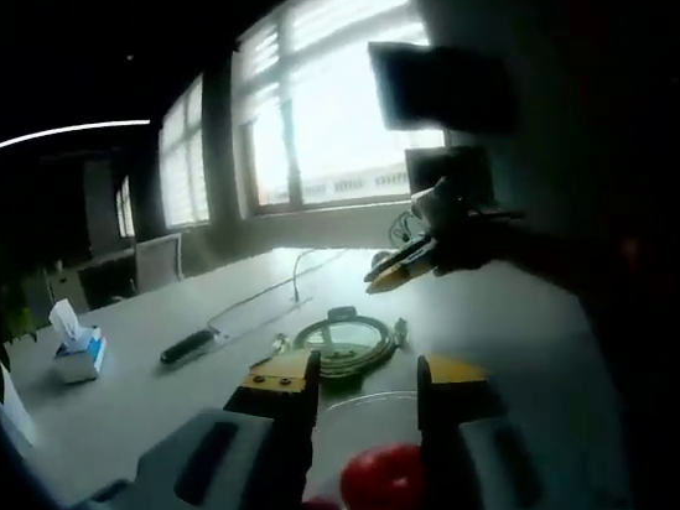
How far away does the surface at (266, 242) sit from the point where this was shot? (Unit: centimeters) ~205.7 cm
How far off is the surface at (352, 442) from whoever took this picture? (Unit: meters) ~0.205 m
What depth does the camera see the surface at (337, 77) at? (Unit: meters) ~1.443 m
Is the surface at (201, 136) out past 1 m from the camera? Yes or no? Yes
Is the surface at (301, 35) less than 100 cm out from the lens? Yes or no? No
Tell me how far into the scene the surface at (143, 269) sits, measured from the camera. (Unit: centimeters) ~127.1 cm
